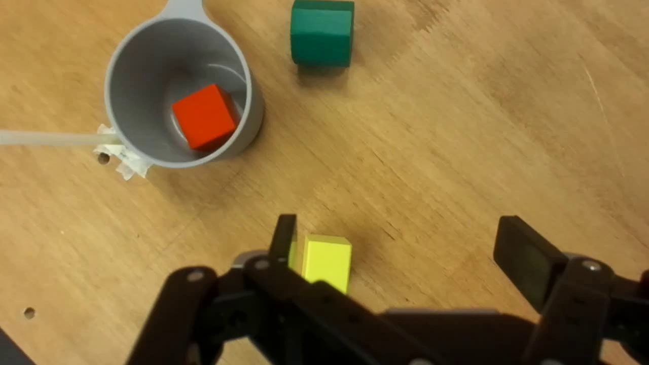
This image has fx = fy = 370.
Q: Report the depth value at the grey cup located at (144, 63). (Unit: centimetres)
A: 23.2 cm
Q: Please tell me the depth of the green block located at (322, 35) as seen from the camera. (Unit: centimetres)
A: 22.5 cm
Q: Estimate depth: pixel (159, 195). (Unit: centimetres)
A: 27.4 cm
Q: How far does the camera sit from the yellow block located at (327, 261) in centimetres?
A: 23.4 cm
